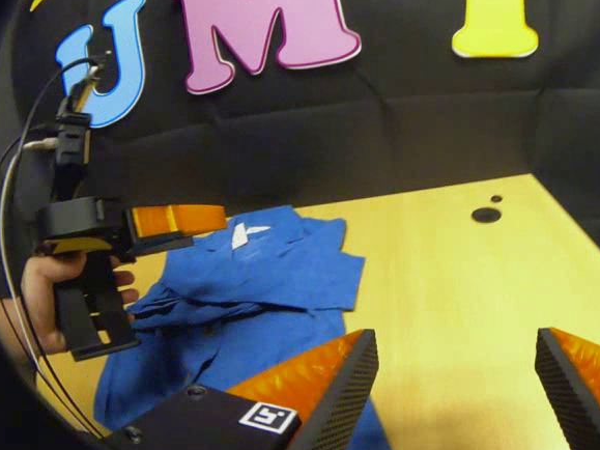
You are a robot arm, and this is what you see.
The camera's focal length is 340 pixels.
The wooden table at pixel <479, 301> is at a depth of 34.9 centimetres.
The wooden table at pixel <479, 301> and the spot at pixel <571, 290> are 12.0 centimetres apart.
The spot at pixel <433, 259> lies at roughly 44.8 centimetres from the camera.
